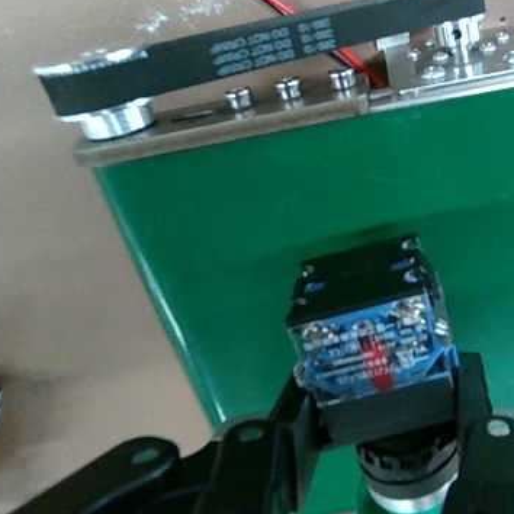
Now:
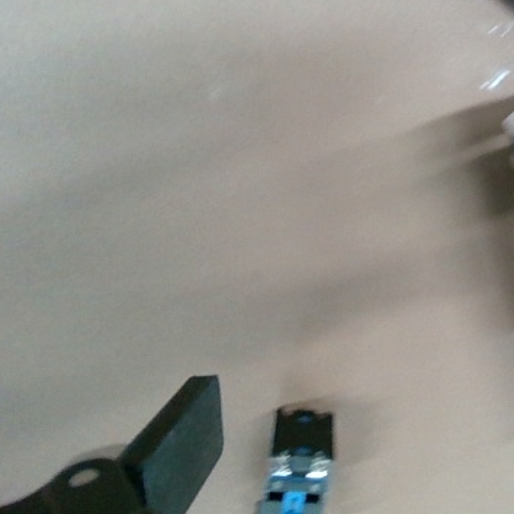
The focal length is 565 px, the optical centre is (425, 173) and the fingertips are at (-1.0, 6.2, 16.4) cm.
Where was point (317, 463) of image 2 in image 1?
out of view
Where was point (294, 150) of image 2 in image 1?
out of view
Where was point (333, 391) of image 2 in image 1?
[2, 361]
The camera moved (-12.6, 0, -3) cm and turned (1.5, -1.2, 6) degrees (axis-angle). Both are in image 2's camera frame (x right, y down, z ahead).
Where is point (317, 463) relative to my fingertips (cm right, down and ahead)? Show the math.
Same point in image 1: out of view, so can't triangulate
Depth by eye ≈ 25.1 cm
Right of the camera ≈ -4.9 cm
Down from the camera ≈ 13.0 cm
From the fingertips = (right, down, depth) − fingertips = (-4.9, 13.0, 25.1) − (-1.0, 6.2, 16.4) = (-3.9, 6.8, 8.7) cm
Between the fingers? no
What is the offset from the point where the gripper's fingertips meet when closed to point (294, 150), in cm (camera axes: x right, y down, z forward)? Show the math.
Same point in image 1: out of view, so can't triangulate
Depth by eye ≈ 23.1 cm
Right of the camera = (x − centre x) × depth / focal length = (294 − 425) × 23.1 / 565 = -5.4 cm
Down from the camera = (y − centre y) × depth / focal length = (150 − 173) × 23.1 / 565 = -0.9 cm
From the fingertips = (right, down, depth) − fingertips = (-5.4, -0.9, 23.1) − (-1.0, 6.2, 16.4) = (-4.4, -7.1, 6.7) cm
Between the fingers? no
